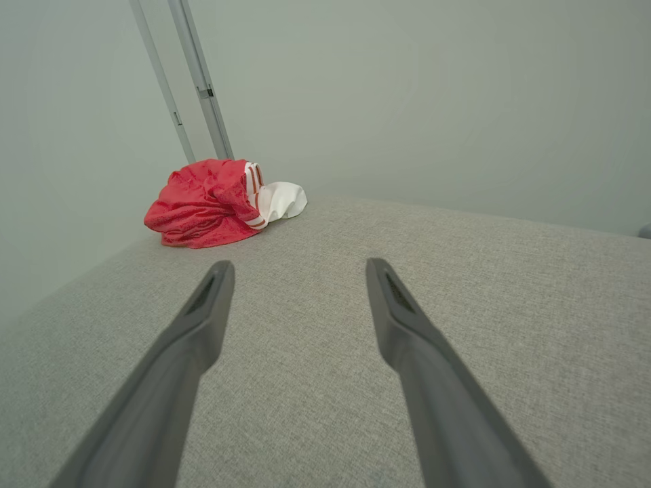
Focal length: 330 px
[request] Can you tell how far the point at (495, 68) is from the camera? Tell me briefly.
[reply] The point at (495, 68) is at a depth of 552 millimeters.
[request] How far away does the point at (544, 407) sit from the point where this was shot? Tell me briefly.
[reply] The point at (544, 407) sits 190 millimeters from the camera.
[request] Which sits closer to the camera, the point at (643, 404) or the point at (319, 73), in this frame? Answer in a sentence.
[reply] Out of the point at (643, 404) and the point at (319, 73), closest to the camera is the point at (643, 404).
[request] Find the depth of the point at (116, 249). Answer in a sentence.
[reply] The z-distance from the camera to the point at (116, 249) is 771 millimeters.
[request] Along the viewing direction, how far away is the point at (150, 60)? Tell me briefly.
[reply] The point at (150, 60) is at a depth of 773 millimeters.
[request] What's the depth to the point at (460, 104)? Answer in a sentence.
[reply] The camera is separated from the point at (460, 104) by 606 millimeters.
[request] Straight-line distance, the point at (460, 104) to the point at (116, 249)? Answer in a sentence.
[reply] Taking depth into account, the point at (460, 104) and the point at (116, 249) are 808 millimeters apart.
